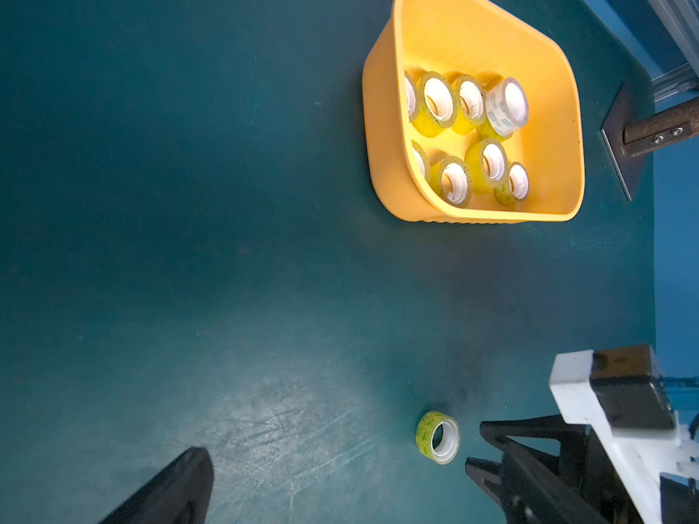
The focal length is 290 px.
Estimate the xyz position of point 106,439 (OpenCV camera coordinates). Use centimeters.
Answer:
(-13.3, 9.1, 15.9)

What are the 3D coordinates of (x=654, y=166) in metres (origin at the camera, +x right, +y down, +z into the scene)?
(0.610, -0.178, 0.582)

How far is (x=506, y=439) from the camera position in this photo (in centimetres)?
23.3

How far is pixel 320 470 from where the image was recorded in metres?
0.214

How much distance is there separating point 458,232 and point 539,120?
156 millimetres

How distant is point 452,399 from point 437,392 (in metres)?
0.022

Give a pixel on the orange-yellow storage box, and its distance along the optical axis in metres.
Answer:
(389,136), 0.206 metres

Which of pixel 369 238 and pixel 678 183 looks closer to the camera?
pixel 369 238

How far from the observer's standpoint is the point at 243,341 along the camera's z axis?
0.645ft

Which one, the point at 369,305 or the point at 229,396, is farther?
the point at 369,305

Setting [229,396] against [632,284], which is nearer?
[229,396]

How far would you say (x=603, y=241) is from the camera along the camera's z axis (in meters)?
0.456

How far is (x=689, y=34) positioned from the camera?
47.0 cm

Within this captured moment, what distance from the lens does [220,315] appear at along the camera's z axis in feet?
0.628

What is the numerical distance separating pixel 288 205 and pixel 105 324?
0.127 meters

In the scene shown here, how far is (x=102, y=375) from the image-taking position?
0.530ft

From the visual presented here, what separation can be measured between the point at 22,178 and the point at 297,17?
19.9 centimetres

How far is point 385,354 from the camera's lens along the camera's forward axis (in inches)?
9.73
